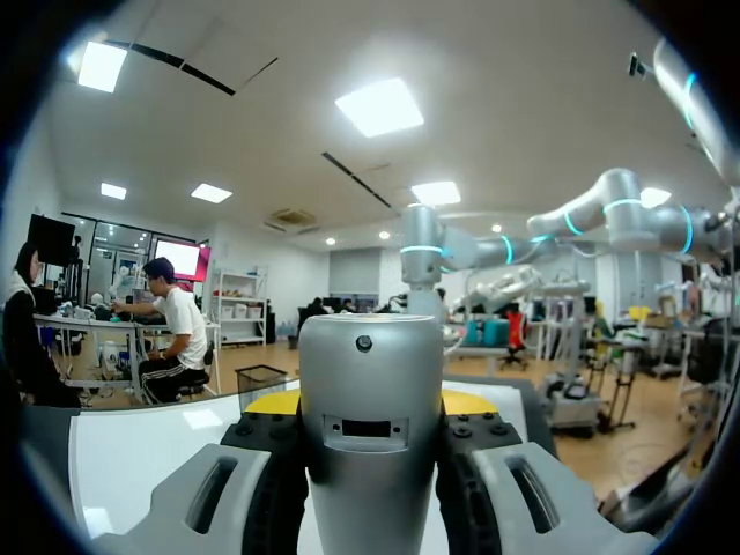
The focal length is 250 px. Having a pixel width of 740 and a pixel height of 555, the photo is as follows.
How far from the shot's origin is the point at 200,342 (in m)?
1.29

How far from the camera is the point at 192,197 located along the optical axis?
306.6 centimetres

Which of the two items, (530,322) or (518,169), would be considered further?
(530,322)

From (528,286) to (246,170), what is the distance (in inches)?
130.26

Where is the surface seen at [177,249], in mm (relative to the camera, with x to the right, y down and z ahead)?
(-1882, -350, 1741)

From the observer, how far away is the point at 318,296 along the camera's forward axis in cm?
629.1

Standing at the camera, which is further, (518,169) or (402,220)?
(518,169)

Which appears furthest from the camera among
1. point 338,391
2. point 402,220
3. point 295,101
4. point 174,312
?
point 295,101

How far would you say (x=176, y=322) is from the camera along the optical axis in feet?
3.78

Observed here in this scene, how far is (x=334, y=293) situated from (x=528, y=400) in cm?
578.1

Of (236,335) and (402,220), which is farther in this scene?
(236,335)

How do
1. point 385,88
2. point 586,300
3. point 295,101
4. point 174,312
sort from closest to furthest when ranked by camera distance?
point 174,312 → point 385,88 → point 295,101 → point 586,300

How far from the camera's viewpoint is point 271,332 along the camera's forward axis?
198.84 inches

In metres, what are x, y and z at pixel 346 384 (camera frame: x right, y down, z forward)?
(-0.009, 0.030, 0.070)

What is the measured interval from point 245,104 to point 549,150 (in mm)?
3048

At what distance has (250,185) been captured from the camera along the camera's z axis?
303.7cm

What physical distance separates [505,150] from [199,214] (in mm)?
5198

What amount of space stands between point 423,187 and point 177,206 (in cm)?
439.8

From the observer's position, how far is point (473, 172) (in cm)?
263.0

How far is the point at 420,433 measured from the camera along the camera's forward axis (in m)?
0.07

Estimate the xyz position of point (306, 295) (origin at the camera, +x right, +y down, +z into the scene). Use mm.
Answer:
(-1738, 237, 6004)

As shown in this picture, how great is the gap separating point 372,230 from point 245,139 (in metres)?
3.29

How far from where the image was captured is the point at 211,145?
1.95 m
